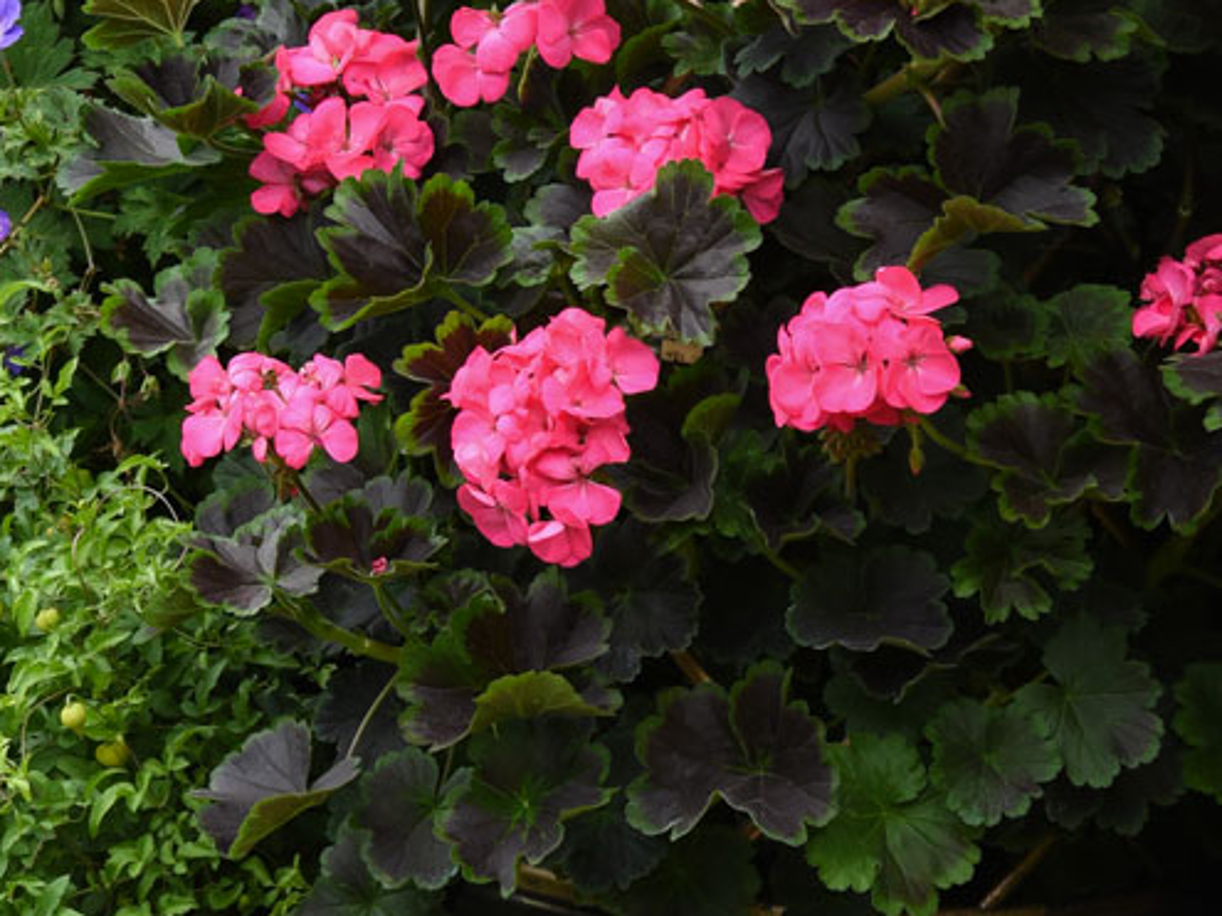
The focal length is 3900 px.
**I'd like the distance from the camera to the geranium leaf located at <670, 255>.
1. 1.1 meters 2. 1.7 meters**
2.

